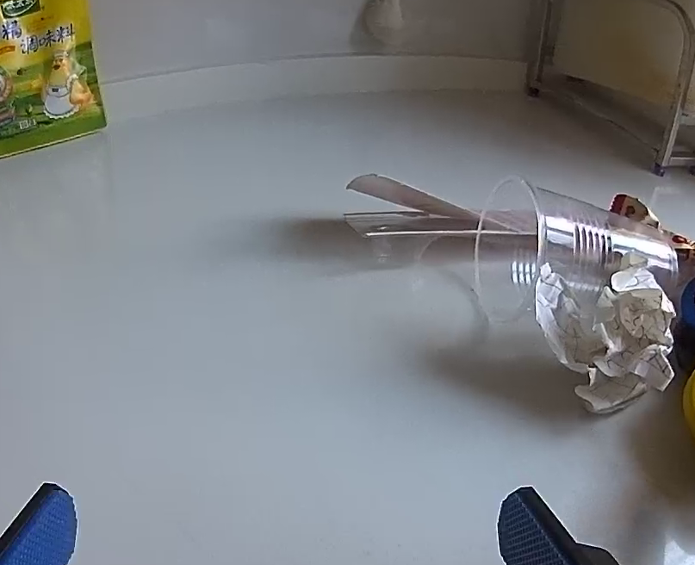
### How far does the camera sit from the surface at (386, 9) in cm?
about 49.1 centimeters

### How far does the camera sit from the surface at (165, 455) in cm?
about 17.8 centimeters

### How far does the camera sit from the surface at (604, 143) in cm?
about 49.2 centimeters

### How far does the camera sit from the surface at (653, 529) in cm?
about 16.2 centimeters

